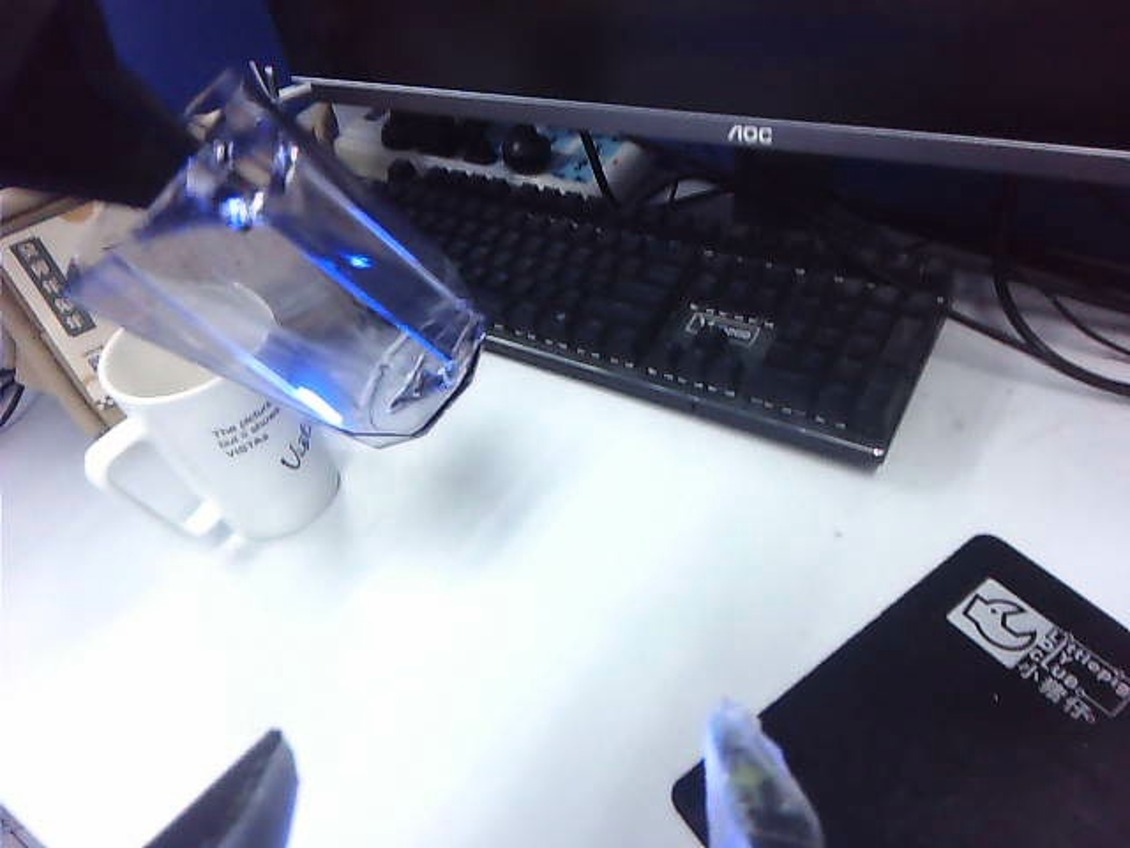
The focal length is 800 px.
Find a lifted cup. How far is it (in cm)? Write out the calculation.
Location: (302, 292)
Opposite edges: (165, 187), (456, 396)
Apparent size = √((456 - 165)² + (396 - 187)²) = 358 px
True size ≈ 9.6 cm
Depth = focal length × true size / apparent size = 800 × 9.6 / 358 = 21.5 cm
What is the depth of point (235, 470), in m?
0.409
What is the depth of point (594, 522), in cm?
43.9
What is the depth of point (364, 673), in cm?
39.5
